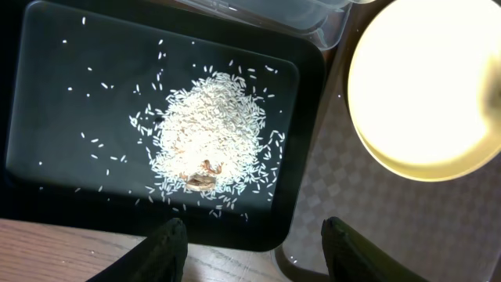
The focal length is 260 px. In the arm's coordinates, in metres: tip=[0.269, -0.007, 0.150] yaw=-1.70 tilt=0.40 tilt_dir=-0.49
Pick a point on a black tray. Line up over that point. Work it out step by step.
Black tray: at (56, 113)
Where the gripper would land: (228, 162)
Gap right in the image ≈ -0.152 m
Gap up in the image ≈ 0.046 m
Image right, in the arm's axes = (cos(yaw), sin(yaw)) = (cos(-1.70), sin(-1.70)) = (-0.129, -0.992)
Image up, in the arm's axes = (-sin(yaw), cos(yaw)) = (0.992, -0.129)
Move = gap right * image right + gap up * image up = -0.152 * (-0.129, -0.992) + 0.046 * (0.992, -0.129) = (0.065, 0.145) m
Target = tip + move = (0.269, -0.007) + (0.065, 0.145) = (0.334, 0.138) m
Length of the move = sqrt(0.065^2 + 0.145^2) = 0.159 m
Lined up before moving (within 0.02 m)? 0.159 >= 0.02, so no
